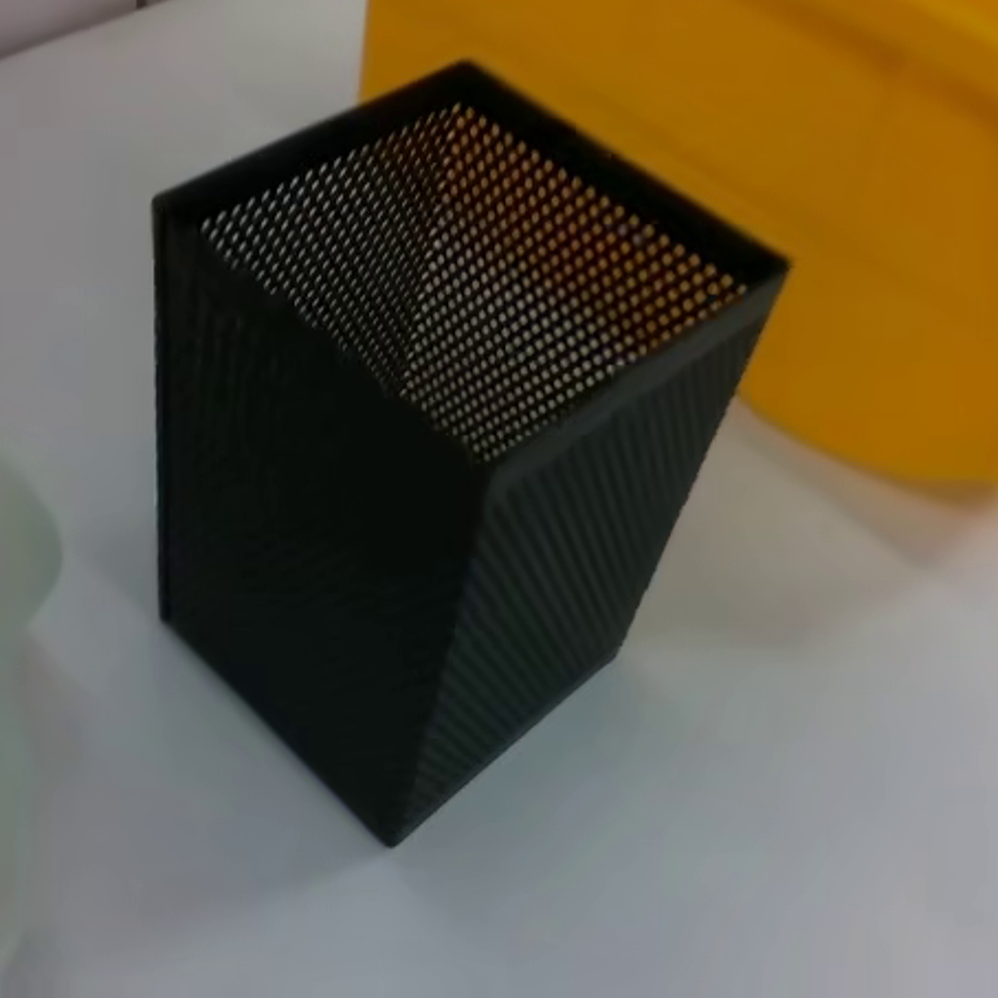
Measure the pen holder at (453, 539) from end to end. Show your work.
Physical size ≈ 12.5 cm
Edges: (227, 680), (571, 128)
Size in the image = √((571 - 227)² + (680 - 128)²) = 650 px
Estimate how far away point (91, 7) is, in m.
0.438
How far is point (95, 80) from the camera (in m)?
0.418
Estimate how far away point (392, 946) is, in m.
0.242
